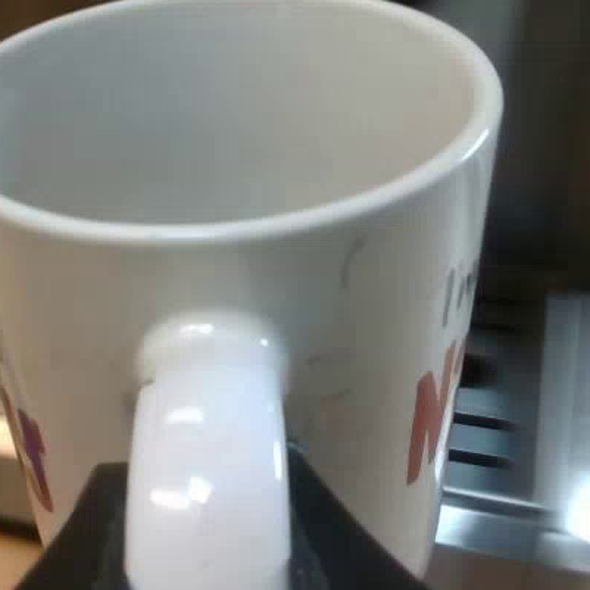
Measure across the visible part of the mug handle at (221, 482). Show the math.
Actual size ≈ 1.6 cm
Edge pixels: (128, 482), (287, 482)
Size in the image = 287 - 128 = 159 px
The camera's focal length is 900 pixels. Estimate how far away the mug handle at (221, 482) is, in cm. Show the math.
Distance from the camera = focal length × actual size / size in the image = 900 × 1.6 / 159 = 9.1 cm
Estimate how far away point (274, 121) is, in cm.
16.3
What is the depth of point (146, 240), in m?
0.102
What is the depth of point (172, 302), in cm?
10.6
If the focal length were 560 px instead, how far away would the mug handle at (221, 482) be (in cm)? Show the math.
Distance from the camera = focal length × actual size / size in the image = 560 × 1.6 / 159 = 5.6 cm
